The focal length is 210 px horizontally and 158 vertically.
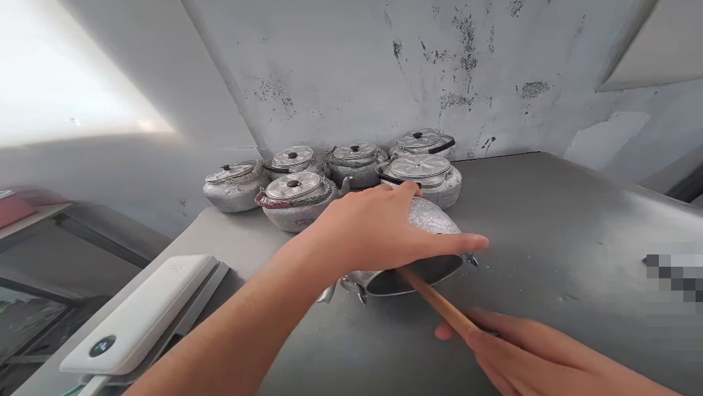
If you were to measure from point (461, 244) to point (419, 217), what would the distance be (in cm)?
5.1

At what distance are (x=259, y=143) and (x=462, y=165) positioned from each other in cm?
53.7

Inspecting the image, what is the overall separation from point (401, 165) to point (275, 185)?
236 mm

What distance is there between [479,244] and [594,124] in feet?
2.320

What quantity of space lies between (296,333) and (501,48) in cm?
70.9

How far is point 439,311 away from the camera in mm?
213

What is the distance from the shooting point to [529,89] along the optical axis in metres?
0.451

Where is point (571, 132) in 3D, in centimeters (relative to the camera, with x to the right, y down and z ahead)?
(59.8, -23.6, 54.5)

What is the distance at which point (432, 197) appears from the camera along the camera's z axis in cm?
34.6

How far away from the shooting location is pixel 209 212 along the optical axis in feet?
1.706

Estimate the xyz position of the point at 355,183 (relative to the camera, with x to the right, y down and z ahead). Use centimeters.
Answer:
(0.9, -4.5, 48.0)

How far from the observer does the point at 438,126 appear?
0.523m

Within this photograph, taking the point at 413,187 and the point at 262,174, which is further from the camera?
the point at 262,174

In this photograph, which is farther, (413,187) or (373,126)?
(373,126)

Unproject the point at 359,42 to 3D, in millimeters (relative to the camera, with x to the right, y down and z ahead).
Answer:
(15, -405, 386)

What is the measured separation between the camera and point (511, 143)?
1.866 feet

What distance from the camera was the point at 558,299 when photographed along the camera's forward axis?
242 millimetres

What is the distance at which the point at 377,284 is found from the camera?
0.956 ft

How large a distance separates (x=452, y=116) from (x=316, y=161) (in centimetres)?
36.8

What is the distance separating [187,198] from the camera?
2.499 ft
